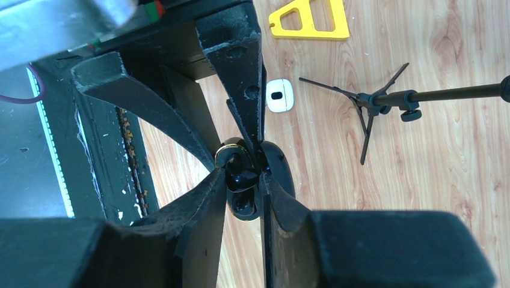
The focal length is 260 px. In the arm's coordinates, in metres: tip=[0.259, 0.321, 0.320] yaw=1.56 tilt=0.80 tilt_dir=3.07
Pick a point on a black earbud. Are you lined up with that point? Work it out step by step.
Black earbud: at (242, 177)
Going straight down, the gripper lands at: (242, 173)
Error right in the image ≈ 0.000 m
Error up in the image ≈ 0.000 m
Image right, in the arm's axes = (cos(yaw), sin(yaw)) = (cos(1.56), sin(1.56)) = (0.011, 1.000)
Image up, in the arm's axes = (-sin(yaw), cos(yaw)) = (-1.000, 0.011)
Move = error right × image right + error up × image up = 0.000 × (0.011, 1.000) + 0.000 × (-1.000, 0.011) = (0.000, 0.000) m
Target = tip + move = (0.259, 0.321) + (0.000, 0.000) = (0.259, 0.321) m
Length of the move = √(0.000² + 0.000²) = 0.000 m
Lined up (within 0.02 m)? 0.000 < 0.02, so yes
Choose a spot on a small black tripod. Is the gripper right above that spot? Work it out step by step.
Small black tripod: at (373, 102)
Going straight down, the gripper lands at: (242, 173)
Error right in the image ≈ 0.195 m
Error up in the image ≈ 0.058 m
Image right, in the arm's axes = (cos(yaw), sin(yaw)) = (cos(1.56), sin(1.56)) = (0.011, 1.000)
Image up, in the arm's axes = (-sin(yaw), cos(yaw)) = (-1.000, 0.011)
Move = error right × image right + error up × image up = 0.195 × (0.011, 1.000) + 0.058 × (-1.000, 0.011) = (-0.056, 0.196) m
Target = tip + move = (0.259, 0.321) + (-0.056, 0.196) = (0.203, 0.517) m
Length of the move = √((-0.056)² + 0.196²) = 0.204 m
Lined up (within 0.02 m)? 0.204 ≥ 0.02, so no
